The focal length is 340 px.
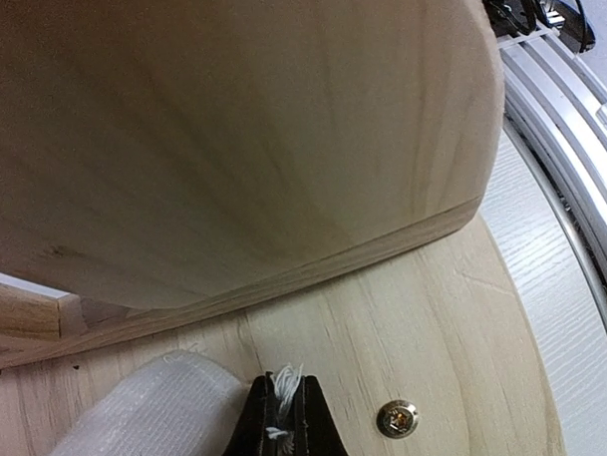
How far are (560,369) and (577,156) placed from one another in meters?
0.14

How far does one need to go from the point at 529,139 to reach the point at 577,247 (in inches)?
3.28

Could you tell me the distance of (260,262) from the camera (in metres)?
0.07

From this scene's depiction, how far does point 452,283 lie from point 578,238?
0.16m

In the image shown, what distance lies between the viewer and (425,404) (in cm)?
8.9

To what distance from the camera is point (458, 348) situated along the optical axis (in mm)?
92

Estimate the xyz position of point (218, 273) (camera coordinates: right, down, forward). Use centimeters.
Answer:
(-1.8, 1.0, 7.0)

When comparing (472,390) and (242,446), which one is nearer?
(242,446)

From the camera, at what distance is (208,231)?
5.2 cm

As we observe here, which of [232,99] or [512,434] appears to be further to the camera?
[512,434]

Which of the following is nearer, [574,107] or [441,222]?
[441,222]

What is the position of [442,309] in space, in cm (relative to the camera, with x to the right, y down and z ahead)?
(4.3, 2.5, 9.7)

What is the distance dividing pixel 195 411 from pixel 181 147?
3.60 inches

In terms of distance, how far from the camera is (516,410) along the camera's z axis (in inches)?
3.17

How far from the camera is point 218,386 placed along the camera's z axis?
0.10 m

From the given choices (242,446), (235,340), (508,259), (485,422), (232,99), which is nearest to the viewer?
(232,99)

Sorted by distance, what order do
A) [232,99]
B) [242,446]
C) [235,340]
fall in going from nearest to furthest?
[232,99] < [242,446] < [235,340]

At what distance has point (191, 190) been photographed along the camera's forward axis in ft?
0.13

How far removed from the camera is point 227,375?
0.10 meters

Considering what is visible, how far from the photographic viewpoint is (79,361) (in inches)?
4.65

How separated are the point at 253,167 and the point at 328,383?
80 mm

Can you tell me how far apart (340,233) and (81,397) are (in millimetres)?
135

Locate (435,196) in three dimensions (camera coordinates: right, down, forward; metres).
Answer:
(0.028, -0.007, 0.068)
